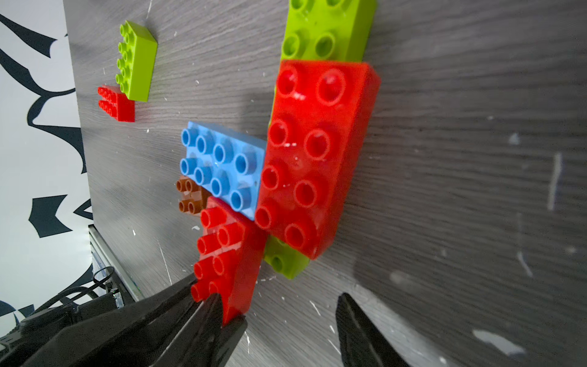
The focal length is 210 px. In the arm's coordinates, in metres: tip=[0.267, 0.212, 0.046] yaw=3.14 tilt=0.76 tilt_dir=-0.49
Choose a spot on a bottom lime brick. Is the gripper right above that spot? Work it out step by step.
Bottom lime brick: pixel (292, 266)
Spot straight below the gripper: (322, 270)
Gap right in the picture ≈ -0.004 m
Gap up in the picture ≈ 0.010 m
Picture right, in the arm's axes = (cos(yaw), sin(yaw)) = (cos(3.14), sin(3.14)) = (-1.000, 0.002)
Picture up, in the arm's axes = (-sin(yaw), cos(yaw)) = (-0.002, -1.000)
Move = gap right × picture right + gap up × picture up = -0.004 × (-1.000, 0.002) + 0.010 × (-0.002, -1.000) = (0.004, -0.010) m
Goal = tip + move = (0.267, 0.212) + (0.004, -0.010) = (0.271, 0.202) m
Length of the move = √(0.004² + (-0.010)²) = 0.011 m
Lined up (within 0.02 m)? 0.011 < 0.02, so yes
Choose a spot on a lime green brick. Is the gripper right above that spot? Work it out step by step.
Lime green brick: pixel (137, 49)
Spot straight below the gripper: (322, 270)
Gap right in the picture ≈ -0.198 m
Gap up in the picture ≈ 0.161 m
Picture right, in the arm's axes = (cos(yaw), sin(yaw)) = (cos(3.14), sin(3.14)) = (-1.000, 0.002)
Picture up, in the arm's axes = (-sin(yaw), cos(yaw)) = (-0.002, -1.000)
Move = gap right × picture right + gap up × picture up = -0.198 × (-1.000, 0.002) + 0.161 × (-0.002, -1.000) = (0.198, -0.161) m
Goal = tip + move = (0.267, 0.212) + (0.198, -0.161) = (0.465, 0.051) m
Length of the move = √(0.198² + (-0.161)²) = 0.255 m
Lined up (within 0.02 m)? 0.255 ≥ 0.02, so no
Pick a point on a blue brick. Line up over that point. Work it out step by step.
Blue brick: pixel (223, 161)
Spot straight below the gripper: (322, 270)
Gap right in the picture ≈ -0.029 m
Gap up in the picture ≈ 0.060 m
Picture right, in the arm's axes = (cos(yaw), sin(yaw)) = (cos(3.14), sin(3.14)) = (-1.000, 0.002)
Picture up, in the arm's axes = (-sin(yaw), cos(yaw)) = (-0.002, -1.000)
Move = gap right × picture right + gap up × picture up = -0.029 × (-1.000, 0.002) + 0.060 × (-0.002, -1.000) = (0.029, -0.060) m
Goal = tip + move = (0.267, 0.212) + (0.029, -0.060) = (0.296, 0.152) m
Length of the move = √(0.029² + (-0.060)²) = 0.067 m
Lined up before moving (within 0.02 m)? 0.067 ≥ 0.02, so no
